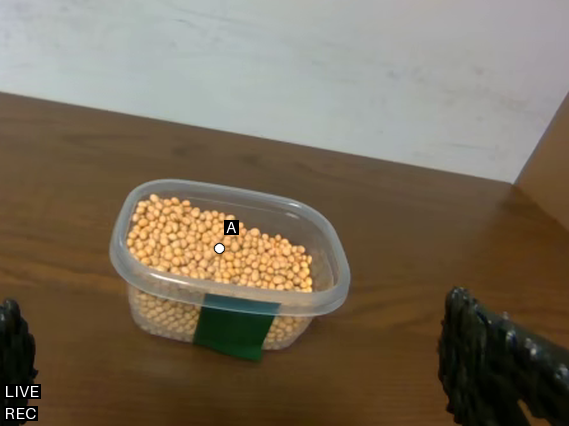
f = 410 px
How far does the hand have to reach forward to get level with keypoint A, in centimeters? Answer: 18.3
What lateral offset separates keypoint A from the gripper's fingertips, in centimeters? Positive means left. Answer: 0.6
